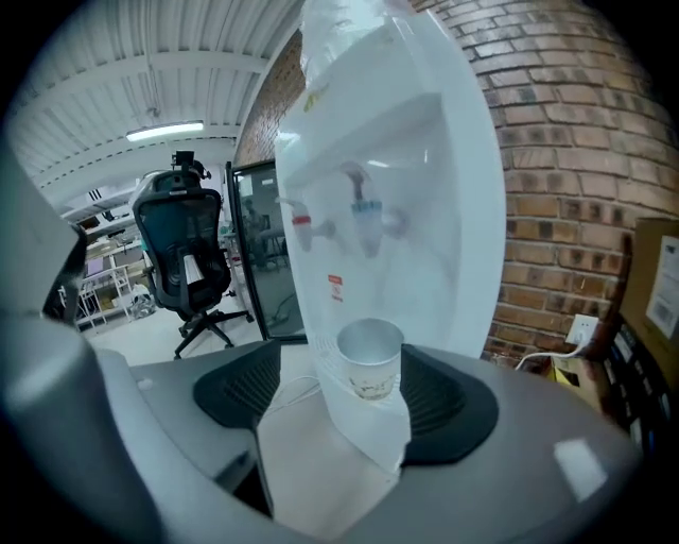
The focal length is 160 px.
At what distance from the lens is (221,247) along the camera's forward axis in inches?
40.80

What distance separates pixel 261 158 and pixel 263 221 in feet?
3.660

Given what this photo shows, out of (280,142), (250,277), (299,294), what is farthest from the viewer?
(250,277)

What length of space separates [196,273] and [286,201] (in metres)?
0.881

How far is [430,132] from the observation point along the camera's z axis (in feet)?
0.257

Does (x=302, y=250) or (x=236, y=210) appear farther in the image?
(x=236, y=210)

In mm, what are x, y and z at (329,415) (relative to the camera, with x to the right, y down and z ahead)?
(-44, 568, 484)

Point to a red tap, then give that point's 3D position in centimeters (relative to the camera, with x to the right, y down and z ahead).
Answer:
[301,222], at (-4.8, -5.5, 19.0)

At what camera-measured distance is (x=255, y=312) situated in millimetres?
850

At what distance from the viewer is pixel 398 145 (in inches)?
3.87

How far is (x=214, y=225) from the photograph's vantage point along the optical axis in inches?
32.62

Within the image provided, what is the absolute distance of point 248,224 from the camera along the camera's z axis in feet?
2.422

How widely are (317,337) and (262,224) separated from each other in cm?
66.2

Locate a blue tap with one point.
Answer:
(366, 213)

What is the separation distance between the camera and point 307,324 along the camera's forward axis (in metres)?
0.308

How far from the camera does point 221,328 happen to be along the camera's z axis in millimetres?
1133

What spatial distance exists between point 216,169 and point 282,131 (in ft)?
12.376

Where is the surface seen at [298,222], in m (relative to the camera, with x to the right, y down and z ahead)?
(-0.052, -0.055, 0.190)

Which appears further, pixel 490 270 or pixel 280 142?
pixel 280 142
